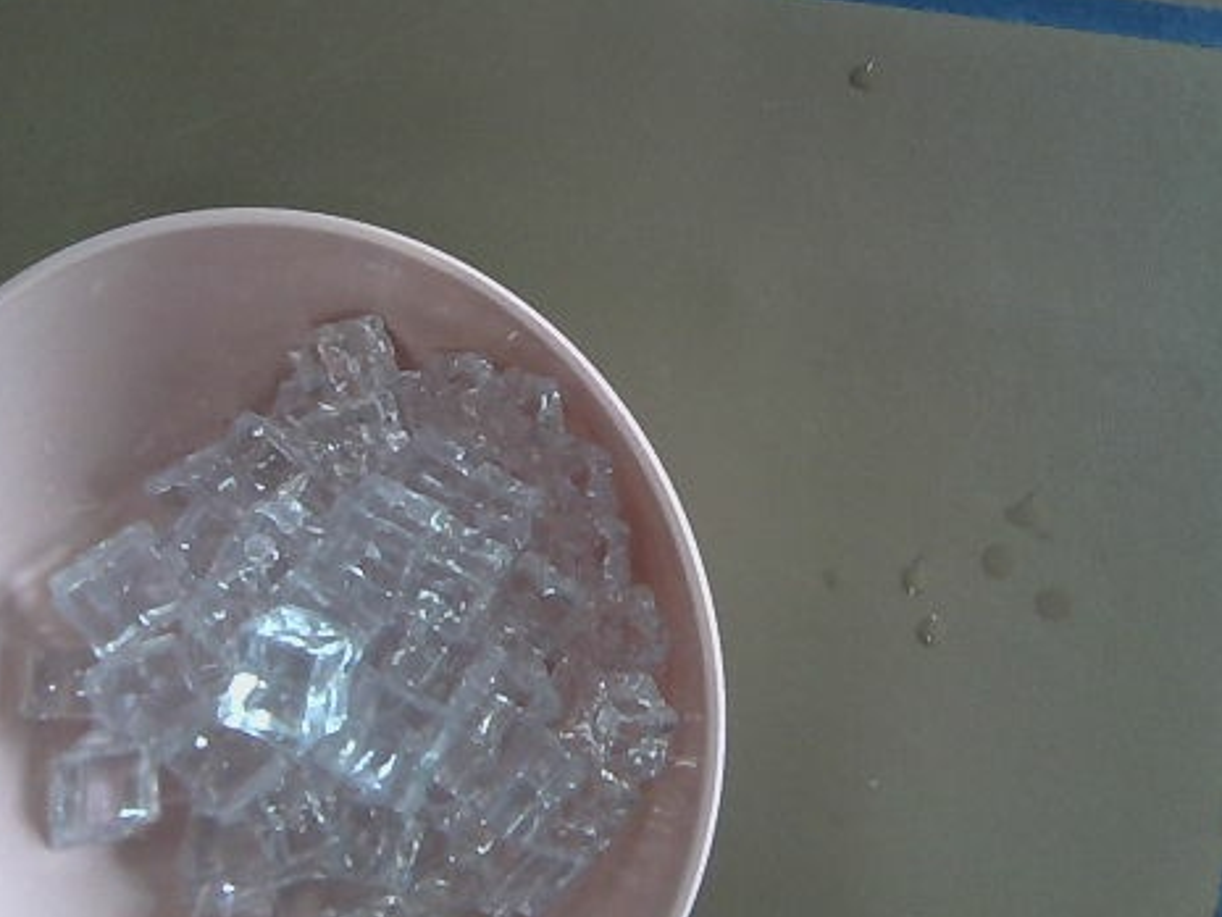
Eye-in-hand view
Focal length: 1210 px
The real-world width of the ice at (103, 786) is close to 0.028 metres.
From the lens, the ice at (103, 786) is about 0.306 metres away.
